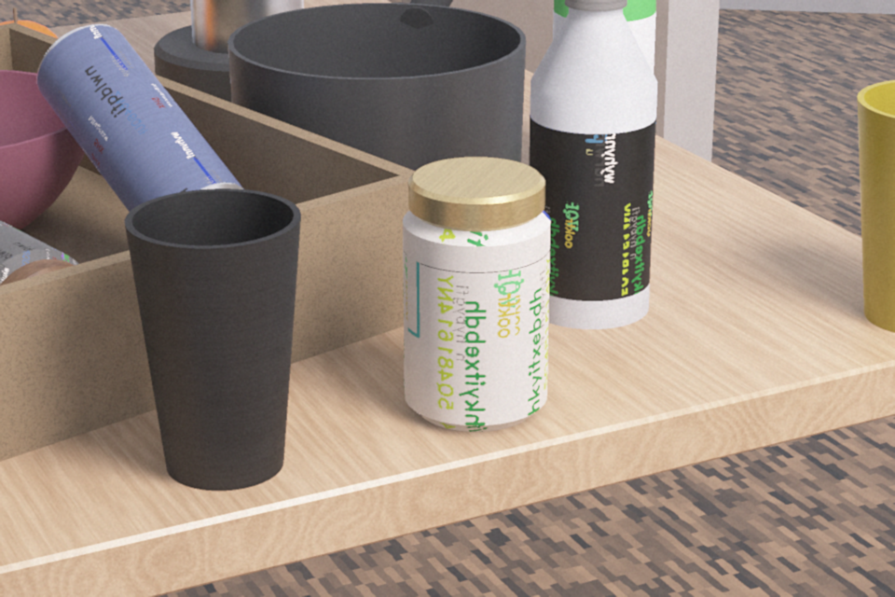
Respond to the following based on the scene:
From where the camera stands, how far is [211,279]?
0.79 metres

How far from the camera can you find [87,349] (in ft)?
2.86

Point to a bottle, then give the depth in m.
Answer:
[596, 166], 0.959 m

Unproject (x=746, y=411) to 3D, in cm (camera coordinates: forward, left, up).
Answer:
(92.2, -13.8, -5.2)

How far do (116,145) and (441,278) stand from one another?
0.778ft

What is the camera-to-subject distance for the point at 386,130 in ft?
3.52

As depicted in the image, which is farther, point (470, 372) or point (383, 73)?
point (383, 73)

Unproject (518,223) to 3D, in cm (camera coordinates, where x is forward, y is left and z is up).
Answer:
(85.0, -3.0, 3.2)

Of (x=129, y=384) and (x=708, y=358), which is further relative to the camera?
(x=708, y=358)

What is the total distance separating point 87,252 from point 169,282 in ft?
1.00

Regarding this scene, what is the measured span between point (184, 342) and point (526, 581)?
1.27m

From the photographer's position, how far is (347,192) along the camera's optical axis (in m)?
0.95

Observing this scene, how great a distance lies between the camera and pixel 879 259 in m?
0.98

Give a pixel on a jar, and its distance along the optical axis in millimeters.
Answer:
(475, 293), 853 millimeters

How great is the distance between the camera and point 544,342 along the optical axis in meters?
0.89

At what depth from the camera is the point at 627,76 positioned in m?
0.95

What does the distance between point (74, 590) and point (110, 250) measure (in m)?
0.33

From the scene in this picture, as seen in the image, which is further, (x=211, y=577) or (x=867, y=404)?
(x=867, y=404)

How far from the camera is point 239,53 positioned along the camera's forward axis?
1111 mm
